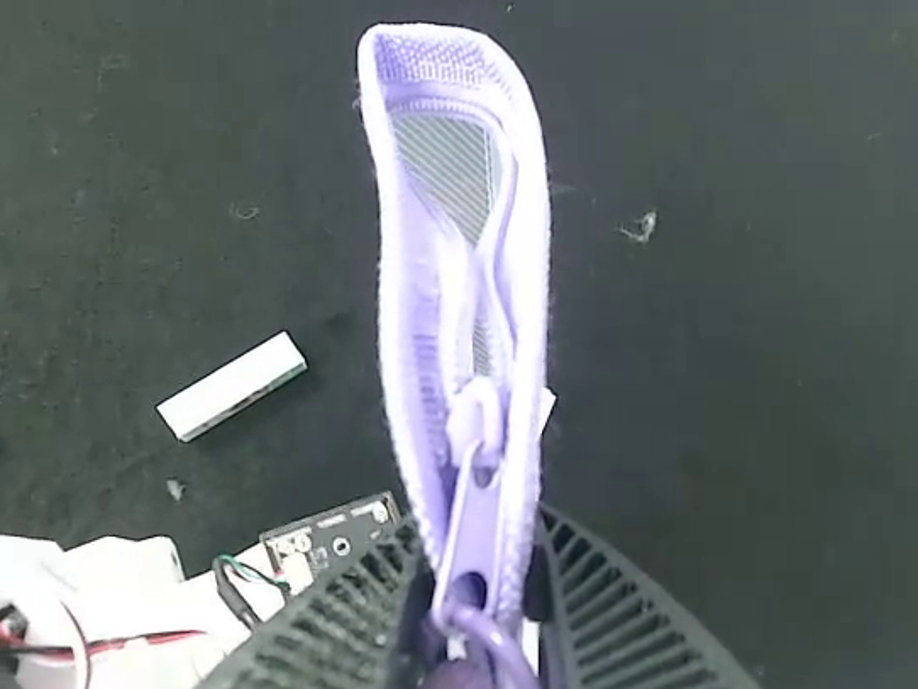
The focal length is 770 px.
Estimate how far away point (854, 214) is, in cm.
39.5
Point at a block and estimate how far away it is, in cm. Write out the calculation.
Position in the image: (231, 383)
Opposite edges: (168, 426), (299, 348)
Span in the image = sqrt((299 - 168)**2 + (426 - 348)**2) = 152 px
Actual span ~ 6.0 cm
Depth = focal length * actual span / span in the image = 770 * 6.0 / 152 = 30.4 cm
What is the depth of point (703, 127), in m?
0.39
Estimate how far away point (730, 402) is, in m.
0.36
